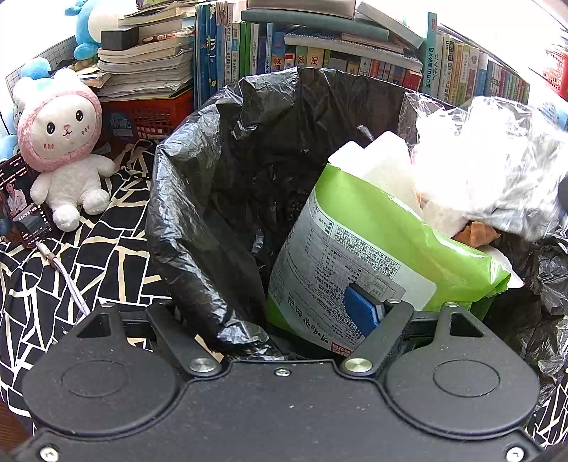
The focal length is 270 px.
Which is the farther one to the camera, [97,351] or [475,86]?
[475,86]

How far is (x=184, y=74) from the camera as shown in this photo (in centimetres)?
35.5

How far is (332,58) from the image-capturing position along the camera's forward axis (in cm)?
33.0

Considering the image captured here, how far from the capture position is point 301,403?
1.88 inches

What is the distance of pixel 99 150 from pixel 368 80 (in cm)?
56.2

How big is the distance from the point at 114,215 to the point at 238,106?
324 millimetres

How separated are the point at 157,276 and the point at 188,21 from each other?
39.4cm

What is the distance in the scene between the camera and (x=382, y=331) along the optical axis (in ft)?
0.250

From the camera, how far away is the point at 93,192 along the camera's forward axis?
0.366 meters

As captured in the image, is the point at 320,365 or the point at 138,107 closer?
the point at 320,365

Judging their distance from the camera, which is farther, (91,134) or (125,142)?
(125,142)

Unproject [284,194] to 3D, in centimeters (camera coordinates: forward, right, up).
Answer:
(26.0, 0.2, 2.9)

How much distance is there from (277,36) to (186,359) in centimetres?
40.4

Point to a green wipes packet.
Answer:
(372, 255)

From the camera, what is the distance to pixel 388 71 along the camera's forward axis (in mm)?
314

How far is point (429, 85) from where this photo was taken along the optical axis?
0.324 m

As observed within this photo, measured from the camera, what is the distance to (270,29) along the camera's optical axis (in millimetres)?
312

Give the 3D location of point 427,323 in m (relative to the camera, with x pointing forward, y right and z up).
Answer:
(0.085, 0.055, -0.038)
